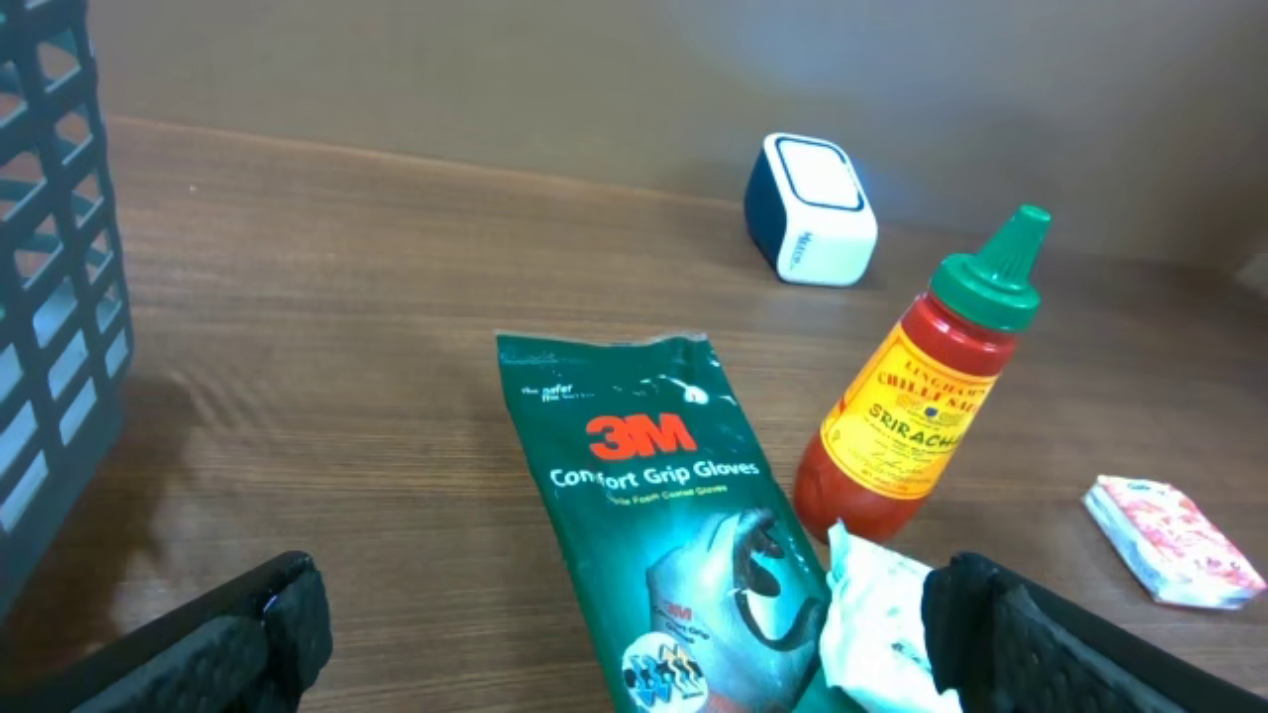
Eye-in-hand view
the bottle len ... 7.1 inches
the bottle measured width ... 2.0 inches
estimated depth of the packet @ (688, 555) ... 11.1 inches
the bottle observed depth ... 11.8 inches
